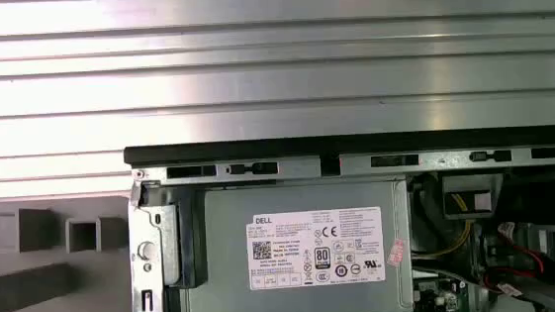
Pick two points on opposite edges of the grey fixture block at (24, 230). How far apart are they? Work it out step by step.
Physical span ≈ 3.6 cm
Endpoints: (23, 209), (25, 250)
Apparent span = √((25 - 23)² + (250 - 209)²) = 41 px
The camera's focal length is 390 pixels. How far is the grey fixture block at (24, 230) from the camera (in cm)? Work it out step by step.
Distance = focal length · physical span / apparent span = 390 · 3.6 / 41 = 34.2 cm
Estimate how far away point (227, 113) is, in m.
0.39
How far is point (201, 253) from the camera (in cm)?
21.8
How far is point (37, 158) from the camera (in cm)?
37.9
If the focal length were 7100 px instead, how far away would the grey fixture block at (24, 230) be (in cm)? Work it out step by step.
Distance = focal length · physical span / apparent span = 7100 · 3.6 / 41 = 623.4 cm
